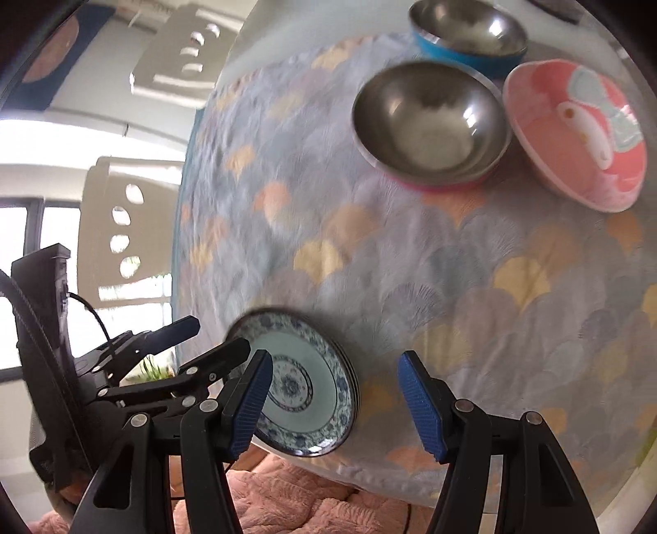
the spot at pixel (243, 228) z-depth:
0.316 meters
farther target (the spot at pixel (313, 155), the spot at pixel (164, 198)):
the spot at pixel (164, 198)
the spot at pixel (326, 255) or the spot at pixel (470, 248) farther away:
the spot at pixel (326, 255)
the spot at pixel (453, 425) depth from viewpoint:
0.068 meters
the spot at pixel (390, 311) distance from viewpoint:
0.246 meters
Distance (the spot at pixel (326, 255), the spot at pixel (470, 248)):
0.149 meters
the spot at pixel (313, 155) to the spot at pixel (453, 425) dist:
0.289 meters
